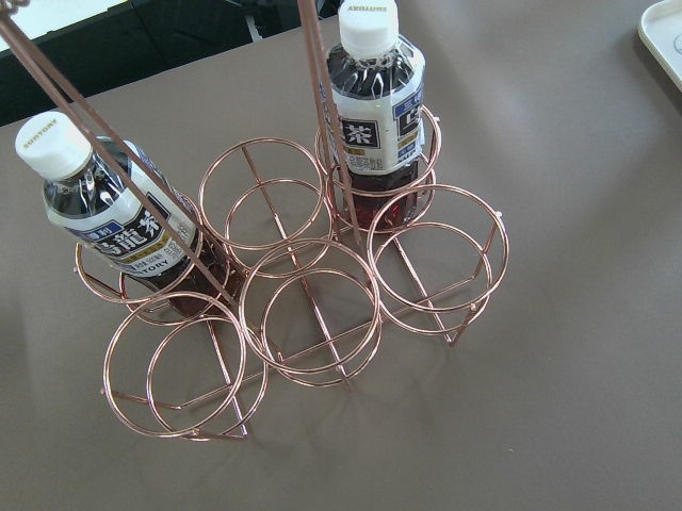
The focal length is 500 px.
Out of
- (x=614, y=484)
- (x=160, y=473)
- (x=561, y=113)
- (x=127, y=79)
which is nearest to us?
(x=614, y=484)

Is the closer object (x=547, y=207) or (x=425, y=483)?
(x=425, y=483)

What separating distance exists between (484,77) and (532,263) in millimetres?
201

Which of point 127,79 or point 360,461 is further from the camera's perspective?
point 127,79

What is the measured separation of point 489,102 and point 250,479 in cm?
39.8

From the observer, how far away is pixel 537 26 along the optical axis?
512mm

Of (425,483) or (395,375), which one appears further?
(395,375)

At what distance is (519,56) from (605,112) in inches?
3.99

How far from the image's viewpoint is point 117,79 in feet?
1.847

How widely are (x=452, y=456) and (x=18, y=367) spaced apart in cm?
36.7

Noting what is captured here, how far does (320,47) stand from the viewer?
0.186m

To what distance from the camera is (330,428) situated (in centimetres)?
38.3

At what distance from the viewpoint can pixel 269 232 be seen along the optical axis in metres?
0.453

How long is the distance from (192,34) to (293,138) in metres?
0.194

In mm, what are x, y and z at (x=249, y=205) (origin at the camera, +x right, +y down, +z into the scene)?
(-86, -49, 465)

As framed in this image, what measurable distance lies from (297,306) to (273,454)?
4.67 inches

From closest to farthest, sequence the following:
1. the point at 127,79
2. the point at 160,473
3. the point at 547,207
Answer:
the point at 160,473
the point at 547,207
the point at 127,79

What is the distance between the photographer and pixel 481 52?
50.6cm

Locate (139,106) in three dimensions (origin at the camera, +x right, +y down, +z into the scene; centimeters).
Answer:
(-21.2, -15.9, 51.9)

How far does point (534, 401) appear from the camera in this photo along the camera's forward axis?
0.378 metres

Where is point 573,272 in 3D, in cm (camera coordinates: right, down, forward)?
(19.3, 1.1, 41.3)

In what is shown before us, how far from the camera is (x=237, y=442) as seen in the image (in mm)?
385

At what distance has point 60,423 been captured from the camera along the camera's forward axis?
403 millimetres
